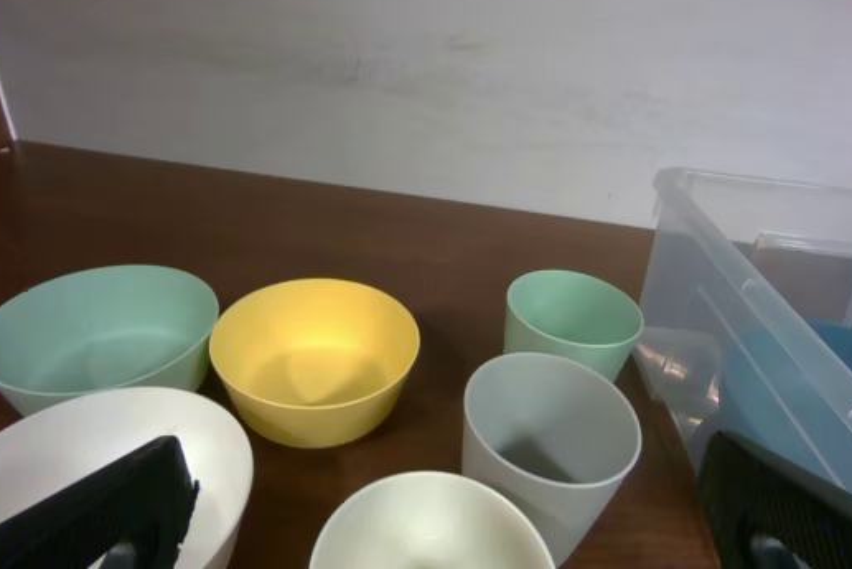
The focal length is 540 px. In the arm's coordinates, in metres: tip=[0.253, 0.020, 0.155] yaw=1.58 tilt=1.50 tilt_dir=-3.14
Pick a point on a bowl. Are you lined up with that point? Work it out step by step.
Bowl: pixel (315, 338)
Spot straight below the gripper: below the image
Gap right in the image ≈ -0.076 m
Gap up in the image ≈ 0.231 m
Image right, in the arm's axes = (cos(yaw), sin(yaw)) = (cos(1.58), sin(1.58)) = (-0.009, 1.000)
Image up, in the arm's axes = (-sin(yaw), cos(yaw)) = (-1.000, -0.009)
Move = gap right * image right + gap up * image up = -0.076 * (-0.009, 1.000) + 0.231 * (-1.000, -0.009) = (-0.230, -0.078) m
Target = tip + move = (0.253, 0.020) + (-0.230, -0.078) = (0.023, -0.058) m
Length of the move = sqrt((-0.230)^2 + (-0.078)^2) = 0.243 m
Lined up (within 0.02 m)? 0.243 >= 0.02, so no
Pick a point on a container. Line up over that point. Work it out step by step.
Container: pixel (785, 256)
Spot straight below the gripper: below the image
Gap right in the image ≈ 0.258 m
Gap up in the image ≈ 0.283 m
Image right, in the arm's axes = (cos(yaw), sin(yaw)) = (cos(1.58), sin(1.58)) = (-0.009, 1.000)
Image up, in the arm's axes = (-sin(yaw), cos(yaw)) = (-1.000, -0.009)
Move = gap right * image right + gap up * image up = 0.258 * (-0.009, 1.000) + 0.283 * (-1.000, -0.009) = (-0.285, 0.255) m
Target = tip + move = (0.253, 0.020) + (-0.285, 0.255) = (-0.032, 0.275) m
Length of the move = sqrt((-0.285)^2 + 0.255^2) = 0.382 m
Lined up before moving (within 0.02 m)? 0.382 >= 0.02, so no
